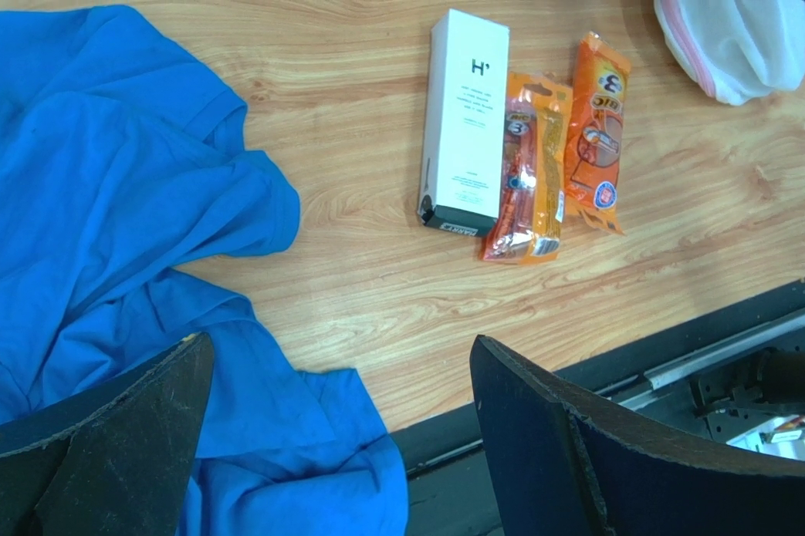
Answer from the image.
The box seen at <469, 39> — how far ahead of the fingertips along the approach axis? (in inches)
Around 12.7 in forward.
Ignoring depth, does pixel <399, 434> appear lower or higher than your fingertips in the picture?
Pixel <399, 434> is lower in the picture.
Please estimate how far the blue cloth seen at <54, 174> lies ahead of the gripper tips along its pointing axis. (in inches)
Roughly 6.2 in ahead of the tips.
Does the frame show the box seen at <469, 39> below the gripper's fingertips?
No.
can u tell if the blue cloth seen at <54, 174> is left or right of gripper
The answer is left.
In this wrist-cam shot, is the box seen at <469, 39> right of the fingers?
yes
